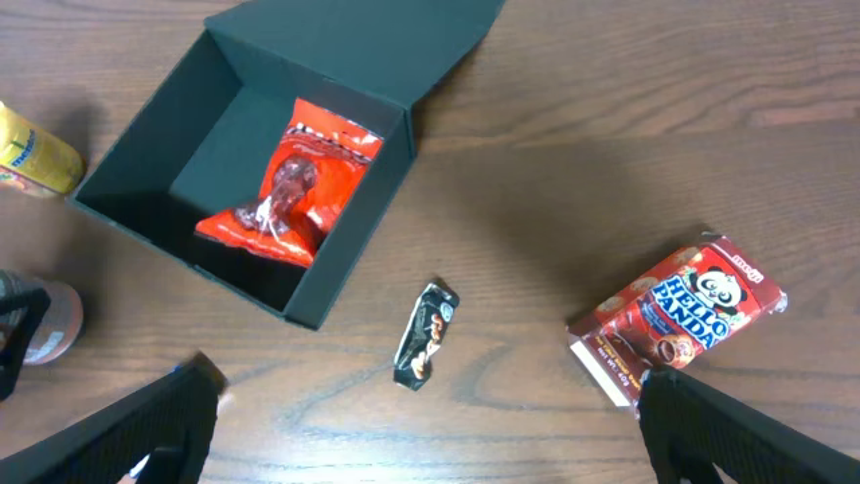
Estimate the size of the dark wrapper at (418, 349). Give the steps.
True size: about 8.3 cm
Edges: (404, 386), (443, 287)
Size in pixels = sqrt((443 - 404)^2 + (386 - 287)^2) = 106 px
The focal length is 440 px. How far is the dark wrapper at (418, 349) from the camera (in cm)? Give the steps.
Distance from the camera = focal length * true size / size in pixels = 440 * 8.3 / 106 = 34.5 cm
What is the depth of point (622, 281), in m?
0.368
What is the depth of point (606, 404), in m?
0.340
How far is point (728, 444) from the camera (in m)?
0.069
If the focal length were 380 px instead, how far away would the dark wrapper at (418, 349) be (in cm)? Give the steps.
Distance from the camera = focal length * true size / size in pixels = 380 * 8.3 / 106 = 29.8 cm
